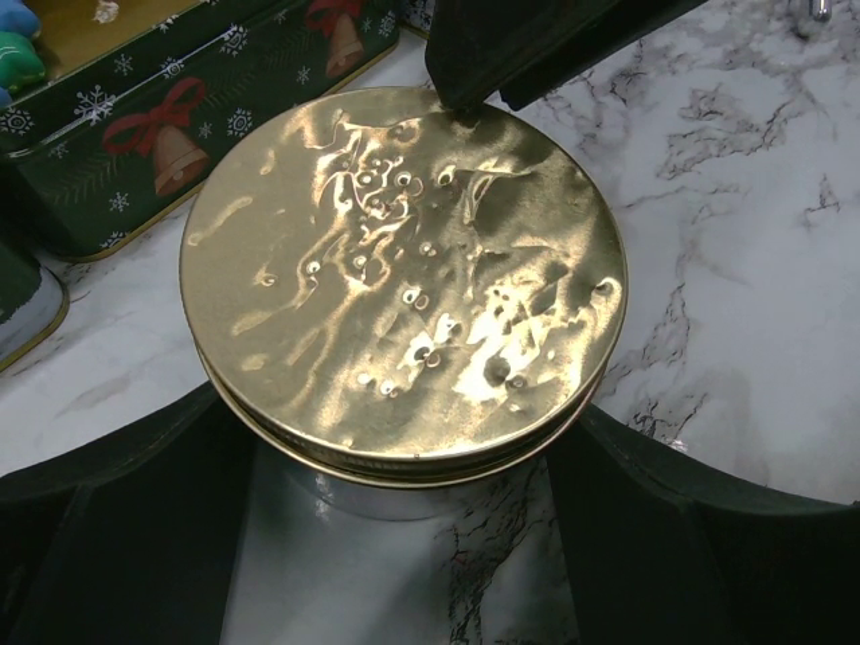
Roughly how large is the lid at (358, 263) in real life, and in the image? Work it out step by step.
Actual span ~ 7.9 cm
Edges: (204, 187), (597, 383)
Span in pixels = sqrt((597 - 204)**2 + (383 - 187)**2) = 439 px
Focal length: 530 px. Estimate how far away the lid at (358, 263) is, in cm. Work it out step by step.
Depth = focal length * actual span / span in pixels = 530 * 7.9 / 439 = 9.5 cm
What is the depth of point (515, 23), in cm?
9.3
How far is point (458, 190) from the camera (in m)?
0.103
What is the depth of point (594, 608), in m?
0.099
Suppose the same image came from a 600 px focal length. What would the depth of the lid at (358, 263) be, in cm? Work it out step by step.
Depth = focal length * actual span / span in pixels = 600 * 7.9 / 439 = 10.8 cm
